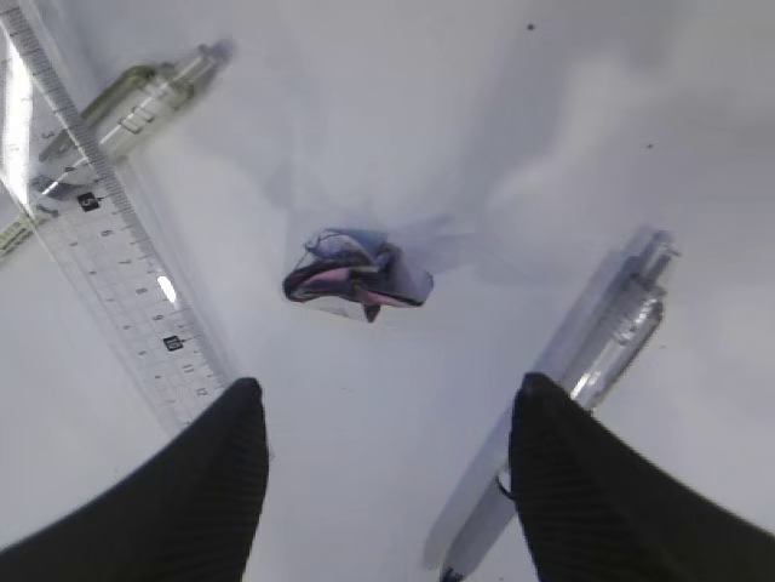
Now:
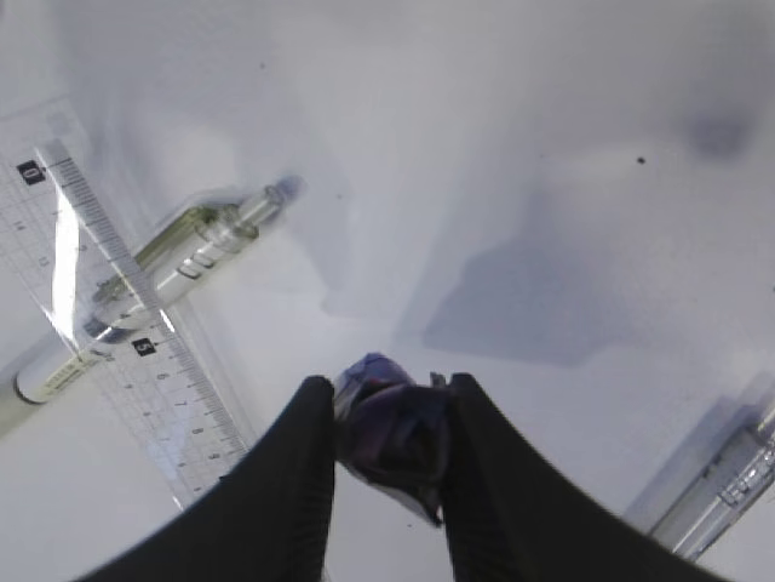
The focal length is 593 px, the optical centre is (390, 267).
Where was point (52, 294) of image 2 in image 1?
[2, 147]
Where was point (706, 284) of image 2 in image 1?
[595, 139]
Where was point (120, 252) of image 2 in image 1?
[65, 103]
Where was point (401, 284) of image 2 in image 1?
[329, 143]
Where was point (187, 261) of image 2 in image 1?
[128, 115]
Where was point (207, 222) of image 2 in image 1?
[147, 77]
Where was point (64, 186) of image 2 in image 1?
[13, 34]
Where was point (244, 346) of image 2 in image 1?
[184, 207]
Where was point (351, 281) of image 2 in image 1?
[283, 141]
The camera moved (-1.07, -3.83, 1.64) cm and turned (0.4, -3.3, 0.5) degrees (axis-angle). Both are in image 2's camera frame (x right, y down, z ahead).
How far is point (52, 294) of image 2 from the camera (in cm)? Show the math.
Match in image 1: (2, 147)
Lens distortion: small
Without the rotation = (2, 147) rotated by (-0.4, 3.3, -0.5) degrees = (49, 159)
Disparity in y = 159 − 294 = -135 px
Pixels from centre = 159 − 267 = -108 px
Depth = (focal length × move down − pixels from centre × move ahead) / disparity = (593 × (-3.83) − (-108) × 1.64) / (-135) = (-2271.19 − (-177.12)) / (-135) = -2094.07 / (-135) = 15.5 cm
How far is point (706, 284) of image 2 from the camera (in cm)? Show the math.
Match in image 1: (595, 139)
Lens distortion: small
Without the rotation = (595, 139) rotated by (-0.4, 3.3, -0.5) degrees = (633, 139)
Disparity in y = 139 − 284 = -145 px
Pixels from centre = 139 − 267 = -128 px
Depth = (focal length × move down − pixels from centre × move ahead) / disparity = (593 × (-3.83) − (-128) × 1.64) / (-145) = (-2271.19 − (-209.92)) / (-145) = -2061.27 / (-145) = 14.2 cm
